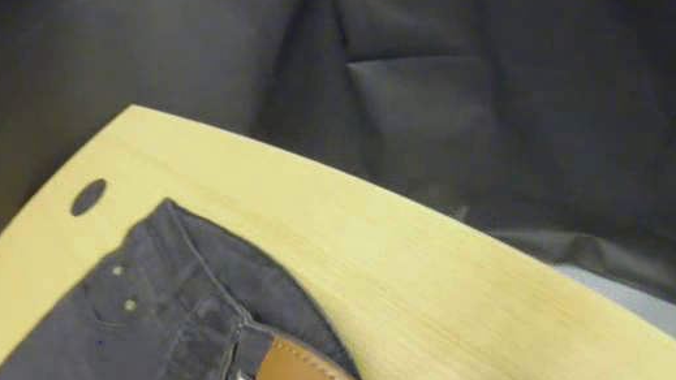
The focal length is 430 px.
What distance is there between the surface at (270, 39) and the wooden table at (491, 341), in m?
0.557 m.
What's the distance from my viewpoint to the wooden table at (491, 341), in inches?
7.4 in.
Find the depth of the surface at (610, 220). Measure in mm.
756 mm.
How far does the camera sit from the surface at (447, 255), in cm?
23.2 cm.
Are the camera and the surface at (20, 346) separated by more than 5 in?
Yep.
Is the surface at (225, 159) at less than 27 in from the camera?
Yep.
